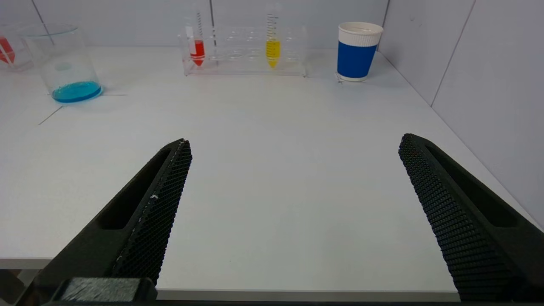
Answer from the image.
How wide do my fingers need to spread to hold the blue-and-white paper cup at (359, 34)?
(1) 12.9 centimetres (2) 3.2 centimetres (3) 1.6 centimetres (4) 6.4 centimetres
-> (4)
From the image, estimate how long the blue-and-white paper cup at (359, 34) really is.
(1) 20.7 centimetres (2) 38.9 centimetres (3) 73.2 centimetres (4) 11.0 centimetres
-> (4)
